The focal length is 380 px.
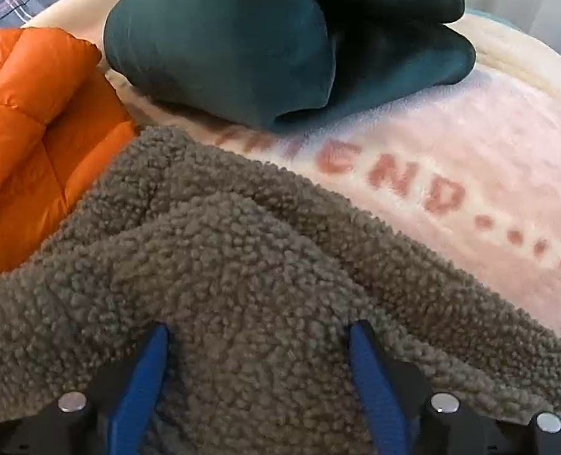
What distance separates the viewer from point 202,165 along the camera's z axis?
14.7cm

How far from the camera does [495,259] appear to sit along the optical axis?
0.645 ft

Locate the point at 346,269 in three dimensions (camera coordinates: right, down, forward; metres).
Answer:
(0.023, 0.015, 0.132)

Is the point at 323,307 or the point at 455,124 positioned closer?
the point at 323,307

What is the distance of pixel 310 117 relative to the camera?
0.243 metres

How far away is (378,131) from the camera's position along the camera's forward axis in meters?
0.248

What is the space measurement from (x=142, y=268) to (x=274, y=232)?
0.043m

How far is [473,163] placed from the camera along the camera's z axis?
0.232m

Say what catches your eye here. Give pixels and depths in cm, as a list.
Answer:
- folded grey-brown sherpa fleece jacket [255, 275]: 11.2 cm
- folded dark-teal garment [286, 22]: 19.1 cm

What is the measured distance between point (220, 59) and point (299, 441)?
0.688 feet

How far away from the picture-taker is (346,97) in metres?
0.241

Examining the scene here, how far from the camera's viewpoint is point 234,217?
0.389 ft

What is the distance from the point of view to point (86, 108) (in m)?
0.216

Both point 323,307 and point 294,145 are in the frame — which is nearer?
point 323,307

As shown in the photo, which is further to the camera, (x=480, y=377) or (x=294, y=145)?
(x=294, y=145)

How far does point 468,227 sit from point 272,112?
5.52 inches

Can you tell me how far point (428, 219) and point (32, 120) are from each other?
0.238m

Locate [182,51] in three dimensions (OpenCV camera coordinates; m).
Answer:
(-0.065, -0.120, 0.232)
